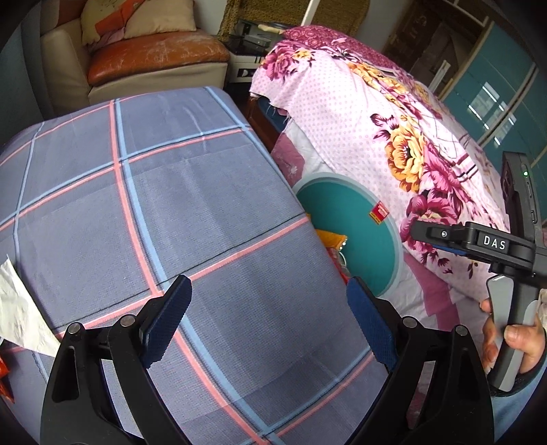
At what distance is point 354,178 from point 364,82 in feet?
0.818

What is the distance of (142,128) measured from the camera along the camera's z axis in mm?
224

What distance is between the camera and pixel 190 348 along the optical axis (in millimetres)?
133

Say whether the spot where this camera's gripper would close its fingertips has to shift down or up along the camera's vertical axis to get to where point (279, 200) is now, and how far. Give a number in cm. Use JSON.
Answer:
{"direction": "up", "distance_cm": 5.9}

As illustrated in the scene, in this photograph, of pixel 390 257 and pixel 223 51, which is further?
pixel 223 51

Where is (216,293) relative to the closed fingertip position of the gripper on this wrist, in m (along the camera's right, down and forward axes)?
(-0.041, 0.023, 0.031)

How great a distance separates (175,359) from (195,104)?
32.6 cm

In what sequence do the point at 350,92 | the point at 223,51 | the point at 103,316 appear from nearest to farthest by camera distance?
the point at 103,316 → the point at 350,92 → the point at 223,51

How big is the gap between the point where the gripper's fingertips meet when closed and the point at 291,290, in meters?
0.060

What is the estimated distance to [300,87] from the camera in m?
0.437

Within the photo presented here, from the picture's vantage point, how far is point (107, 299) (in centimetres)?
13.0

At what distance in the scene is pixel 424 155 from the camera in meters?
0.288

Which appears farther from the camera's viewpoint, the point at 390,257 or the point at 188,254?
the point at 390,257

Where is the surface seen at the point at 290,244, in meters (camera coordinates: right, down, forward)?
(0.022, 0.021, 0.202)

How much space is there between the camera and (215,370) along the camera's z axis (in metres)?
0.130

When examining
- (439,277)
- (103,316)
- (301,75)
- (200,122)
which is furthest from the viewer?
(301,75)

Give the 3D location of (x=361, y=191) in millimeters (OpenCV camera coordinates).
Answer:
(181, -60, 371)

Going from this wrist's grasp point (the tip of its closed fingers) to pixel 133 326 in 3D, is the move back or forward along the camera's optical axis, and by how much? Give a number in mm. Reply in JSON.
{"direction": "back", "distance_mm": 68}

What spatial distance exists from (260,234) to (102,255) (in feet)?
0.503

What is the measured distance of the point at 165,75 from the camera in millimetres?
627

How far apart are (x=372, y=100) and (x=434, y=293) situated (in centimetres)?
41.2

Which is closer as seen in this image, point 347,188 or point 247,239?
point 247,239

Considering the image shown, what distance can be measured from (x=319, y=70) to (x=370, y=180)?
283 mm

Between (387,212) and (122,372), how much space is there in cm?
42.4

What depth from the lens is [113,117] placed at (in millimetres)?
222

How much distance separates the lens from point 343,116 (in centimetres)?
37.8

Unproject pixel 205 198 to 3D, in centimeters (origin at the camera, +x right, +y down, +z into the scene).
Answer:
(-6.1, -2.4, 20.1)
